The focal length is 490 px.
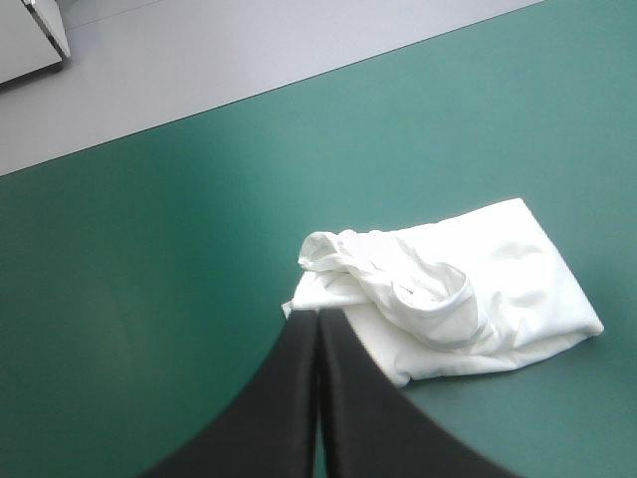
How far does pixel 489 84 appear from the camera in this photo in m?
0.641

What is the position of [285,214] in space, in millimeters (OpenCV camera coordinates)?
(-34, 0, 574)

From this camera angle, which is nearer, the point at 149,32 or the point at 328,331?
the point at 328,331

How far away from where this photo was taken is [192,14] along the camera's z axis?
213.7 cm

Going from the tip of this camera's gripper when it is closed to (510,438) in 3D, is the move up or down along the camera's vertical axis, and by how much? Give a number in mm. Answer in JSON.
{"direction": "down", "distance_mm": 159}

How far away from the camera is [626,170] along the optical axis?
21.55 inches

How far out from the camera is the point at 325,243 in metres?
0.515

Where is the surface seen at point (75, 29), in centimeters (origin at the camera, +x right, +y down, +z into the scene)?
(-105.7, -82.0, 219.7)

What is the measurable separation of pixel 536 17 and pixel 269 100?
391mm

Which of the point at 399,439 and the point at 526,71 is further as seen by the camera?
the point at 526,71

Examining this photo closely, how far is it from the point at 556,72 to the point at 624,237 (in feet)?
0.799

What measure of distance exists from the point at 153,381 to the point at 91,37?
6.788 feet

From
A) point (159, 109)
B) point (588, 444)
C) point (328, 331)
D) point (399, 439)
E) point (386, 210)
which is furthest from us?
point (159, 109)

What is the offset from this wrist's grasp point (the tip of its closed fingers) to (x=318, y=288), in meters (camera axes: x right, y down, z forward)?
(0.002, 0.045, 0.390)

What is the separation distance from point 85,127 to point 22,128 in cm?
25.9

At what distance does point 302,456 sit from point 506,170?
21.91 inches

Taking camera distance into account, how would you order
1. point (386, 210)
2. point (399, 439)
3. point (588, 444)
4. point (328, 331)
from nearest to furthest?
point (399, 439)
point (328, 331)
point (588, 444)
point (386, 210)

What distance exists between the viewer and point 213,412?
466mm

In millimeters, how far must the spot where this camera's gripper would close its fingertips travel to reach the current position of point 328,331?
19

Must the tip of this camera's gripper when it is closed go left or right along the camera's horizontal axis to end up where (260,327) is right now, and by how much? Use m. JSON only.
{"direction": "left", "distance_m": 0.057}

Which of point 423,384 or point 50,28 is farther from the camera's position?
point 50,28

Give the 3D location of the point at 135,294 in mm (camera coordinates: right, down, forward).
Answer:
(-196, 88, 544)

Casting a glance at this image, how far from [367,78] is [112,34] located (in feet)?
6.037

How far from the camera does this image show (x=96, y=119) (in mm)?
1858

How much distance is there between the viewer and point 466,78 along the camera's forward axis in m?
0.651

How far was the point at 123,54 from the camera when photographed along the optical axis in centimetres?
205.6

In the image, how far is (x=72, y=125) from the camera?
185.5cm
